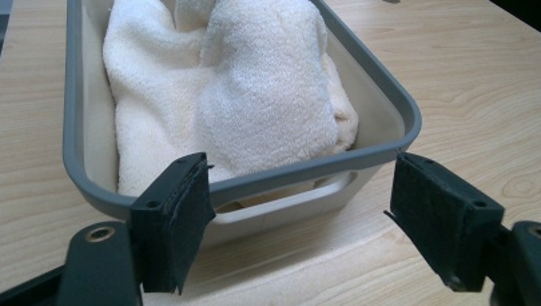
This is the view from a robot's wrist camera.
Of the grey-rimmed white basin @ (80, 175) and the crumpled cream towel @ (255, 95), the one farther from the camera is the crumpled cream towel.
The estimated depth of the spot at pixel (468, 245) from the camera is 3 in.
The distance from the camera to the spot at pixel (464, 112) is 13 in.
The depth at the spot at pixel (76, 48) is 7 in.
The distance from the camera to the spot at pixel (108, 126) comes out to 8 in.
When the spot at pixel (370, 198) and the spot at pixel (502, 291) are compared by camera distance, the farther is the spot at pixel (370, 198).
